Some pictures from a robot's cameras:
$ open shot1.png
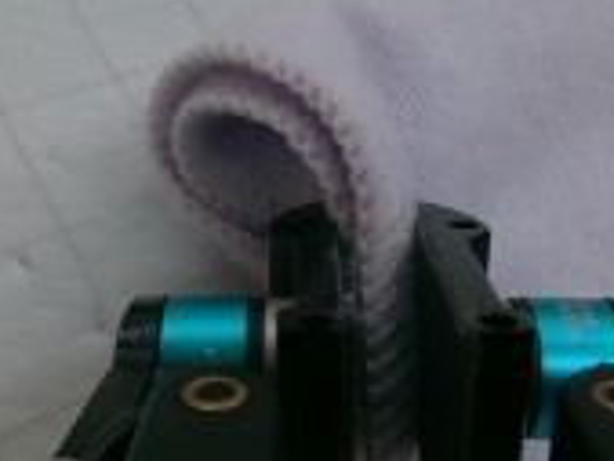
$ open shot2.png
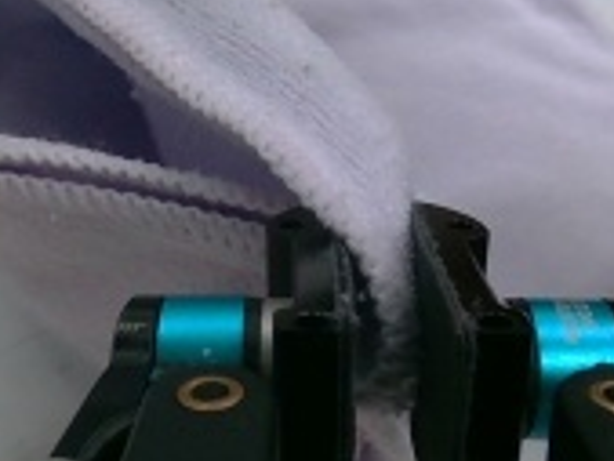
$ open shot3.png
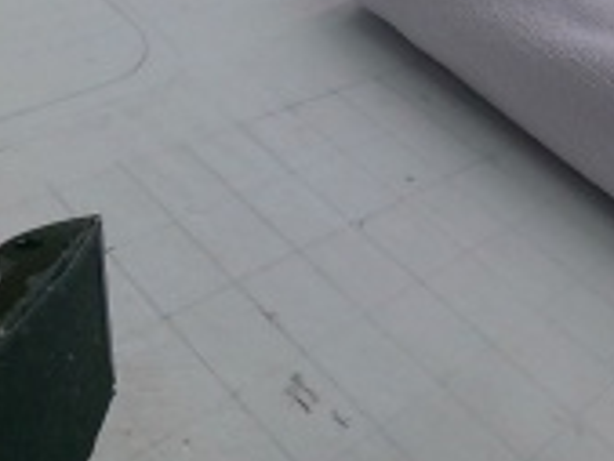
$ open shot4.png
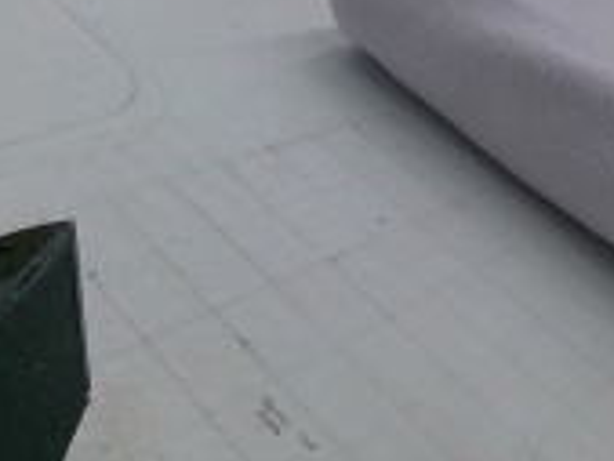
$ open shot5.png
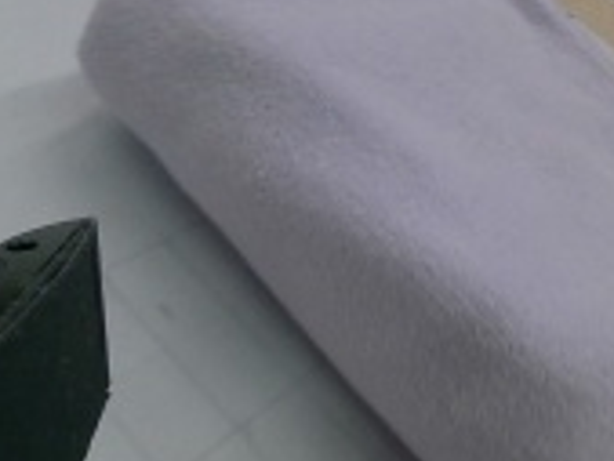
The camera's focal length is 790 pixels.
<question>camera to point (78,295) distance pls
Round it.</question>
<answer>I'd say 9 centimeters.</answer>
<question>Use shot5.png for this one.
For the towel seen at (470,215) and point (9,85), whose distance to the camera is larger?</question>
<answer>The more distant is point (9,85).</answer>
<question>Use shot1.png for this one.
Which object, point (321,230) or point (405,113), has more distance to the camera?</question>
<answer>Probably point (405,113).</answer>
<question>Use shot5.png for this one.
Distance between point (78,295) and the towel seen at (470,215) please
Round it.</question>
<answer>Around 10 centimeters, point to point.</answer>
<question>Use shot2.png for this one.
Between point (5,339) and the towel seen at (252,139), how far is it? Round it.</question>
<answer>Best guess: 13 centimeters.</answer>
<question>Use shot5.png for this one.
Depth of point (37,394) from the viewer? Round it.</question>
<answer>It's about 8 centimeters away.</answer>
